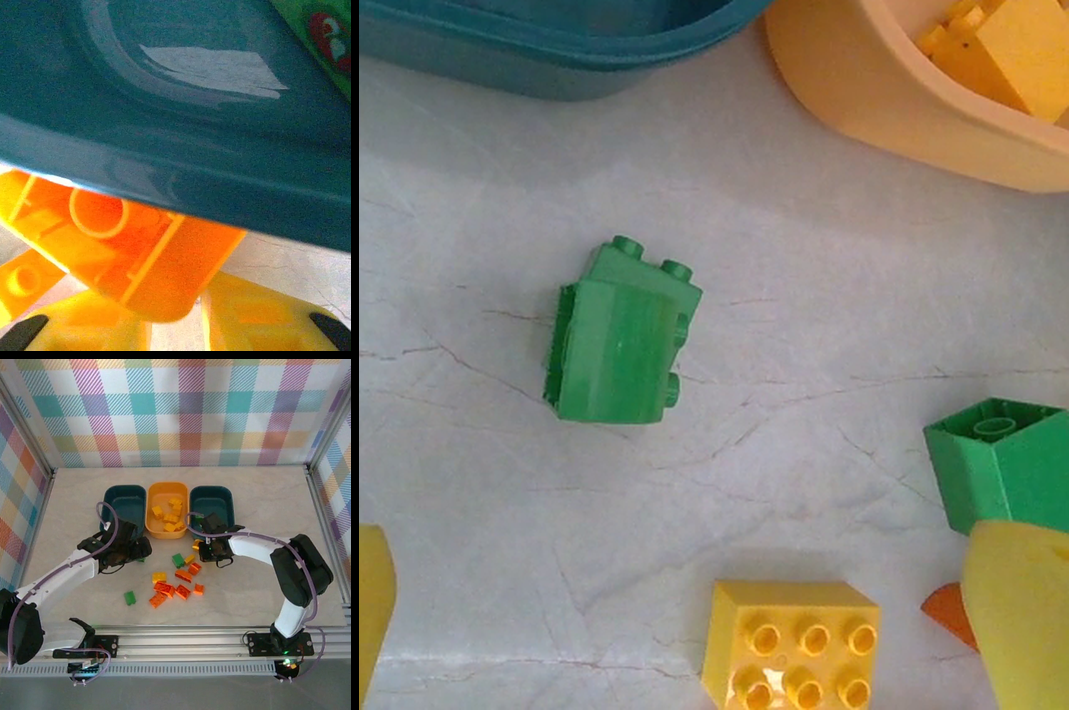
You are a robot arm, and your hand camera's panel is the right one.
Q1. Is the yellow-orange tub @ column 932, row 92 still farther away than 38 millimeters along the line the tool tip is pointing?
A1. Yes

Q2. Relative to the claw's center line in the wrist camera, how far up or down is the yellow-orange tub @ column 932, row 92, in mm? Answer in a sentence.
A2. Aligning the fingers with the yellow-orange tub @ column 932, row 92, as seen in the wrist camera, takes a vertical move of 52 millimeters up.

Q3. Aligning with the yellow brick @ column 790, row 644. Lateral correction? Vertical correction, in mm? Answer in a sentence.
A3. The lateral and vertical move bringing the gripper in line with the yellow brick @ column 790, row 644 is 34 millimeters right and 96 millimeters down.

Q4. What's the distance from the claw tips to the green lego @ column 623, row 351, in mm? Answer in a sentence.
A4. The separation between the fingertips and the green lego @ column 623, row 351 measures 65 millimeters.

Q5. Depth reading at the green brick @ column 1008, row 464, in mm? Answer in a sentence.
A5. Along the camera's viewing axis, the green brick @ column 1008, row 464 is 197 millimeters out.

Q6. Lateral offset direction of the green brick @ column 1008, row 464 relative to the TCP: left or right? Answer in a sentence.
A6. Relative to the end effector, the green brick @ column 1008, row 464 falls on the right.

